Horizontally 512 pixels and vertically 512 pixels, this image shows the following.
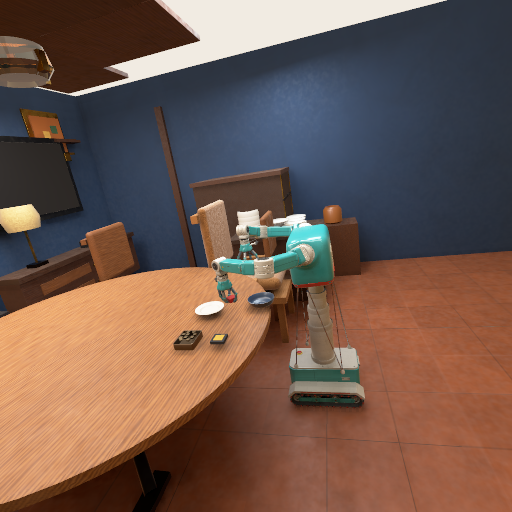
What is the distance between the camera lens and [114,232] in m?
3.197

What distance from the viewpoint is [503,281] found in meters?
3.301

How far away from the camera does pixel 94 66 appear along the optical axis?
189.2cm

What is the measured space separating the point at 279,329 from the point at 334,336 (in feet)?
1.810

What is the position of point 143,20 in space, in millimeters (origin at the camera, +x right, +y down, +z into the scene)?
(-530, -1110, 1447)

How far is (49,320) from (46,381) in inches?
34.32

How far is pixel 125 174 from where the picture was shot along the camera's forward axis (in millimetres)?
4887

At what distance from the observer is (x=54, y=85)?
2.104 metres

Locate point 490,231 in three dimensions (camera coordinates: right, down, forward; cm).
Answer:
(308.3, -32.2, 403.5)

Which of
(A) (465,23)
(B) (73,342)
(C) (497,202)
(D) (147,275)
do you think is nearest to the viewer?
(B) (73,342)

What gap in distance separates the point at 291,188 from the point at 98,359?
3.461 meters

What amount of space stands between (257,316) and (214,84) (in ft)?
12.038

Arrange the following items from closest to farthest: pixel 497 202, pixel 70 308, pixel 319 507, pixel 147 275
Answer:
pixel 319 507
pixel 70 308
pixel 147 275
pixel 497 202

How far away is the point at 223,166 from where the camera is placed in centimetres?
451.4

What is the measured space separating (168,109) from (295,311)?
3.374m

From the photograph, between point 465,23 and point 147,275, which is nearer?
point 147,275

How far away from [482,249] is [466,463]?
342.9 centimetres

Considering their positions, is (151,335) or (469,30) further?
(469,30)

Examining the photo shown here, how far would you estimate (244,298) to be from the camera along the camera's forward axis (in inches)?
79.67

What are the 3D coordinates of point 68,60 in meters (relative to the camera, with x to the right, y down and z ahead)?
(-1.067, -1.113, 1.747)

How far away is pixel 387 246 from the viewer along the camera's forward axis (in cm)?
437.4

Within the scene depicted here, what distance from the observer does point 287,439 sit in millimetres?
1858

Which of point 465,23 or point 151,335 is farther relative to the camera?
point 465,23
